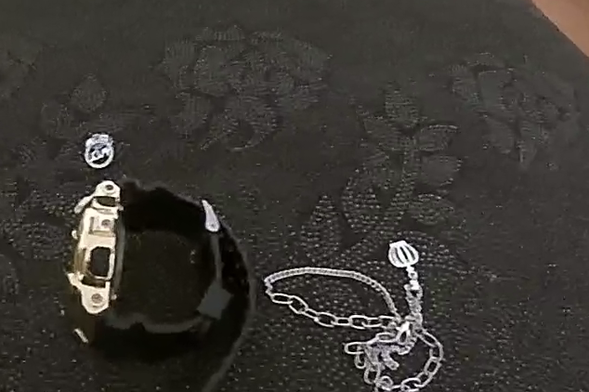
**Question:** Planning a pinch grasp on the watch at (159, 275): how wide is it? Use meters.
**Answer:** 0.067

